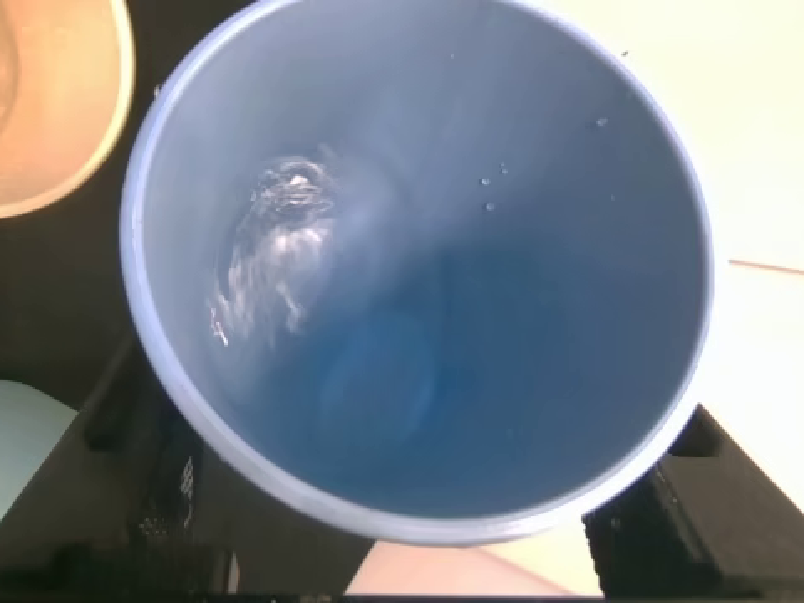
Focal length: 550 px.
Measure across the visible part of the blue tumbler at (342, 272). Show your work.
Physical span ≈ 8.1 cm
Opposite edges: (123, 272), (712, 272)
Span in pixels = 712 - 123 = 589 px
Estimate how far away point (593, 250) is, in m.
0.100
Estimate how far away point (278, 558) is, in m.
0.466
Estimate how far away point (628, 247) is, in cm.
9.2
